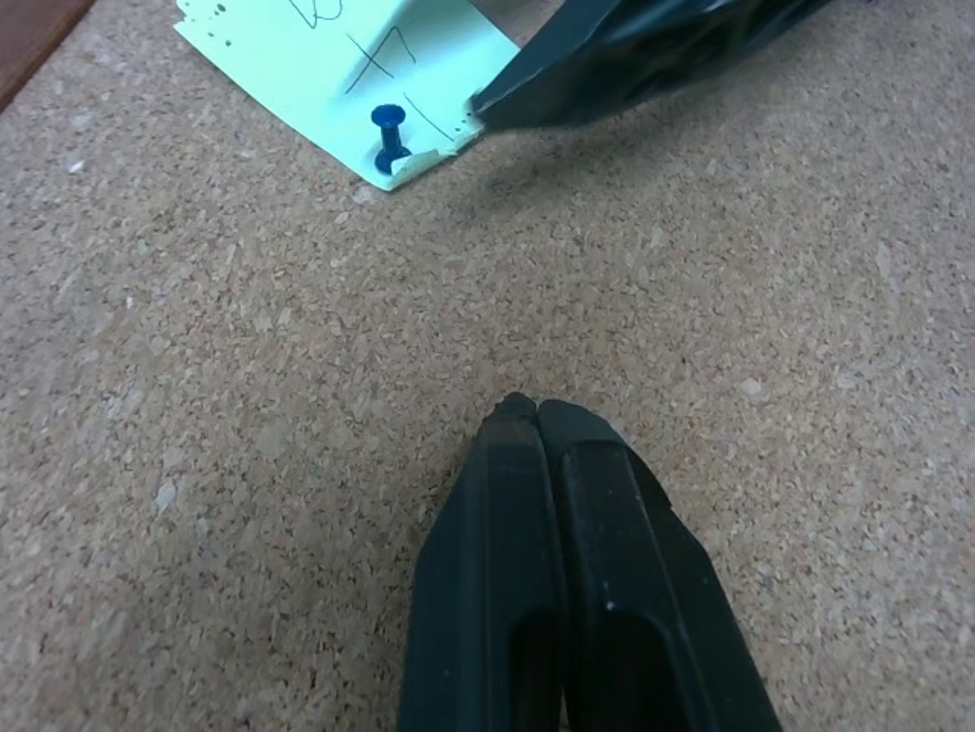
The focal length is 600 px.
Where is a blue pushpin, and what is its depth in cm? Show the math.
Pixel: (387, 115)
Edges: (389, 104), (393, 160)
Size in pixels = √((393 - 389)² + (160 - 104)²) = 56 px
True size ≈ 1.1 cm
Depth = focal length · true size / size in pixels = 600 · 1.1 / 56 = 11.8 cm
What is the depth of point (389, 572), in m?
0.094
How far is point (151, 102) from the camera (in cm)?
13.0
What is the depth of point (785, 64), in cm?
15.1
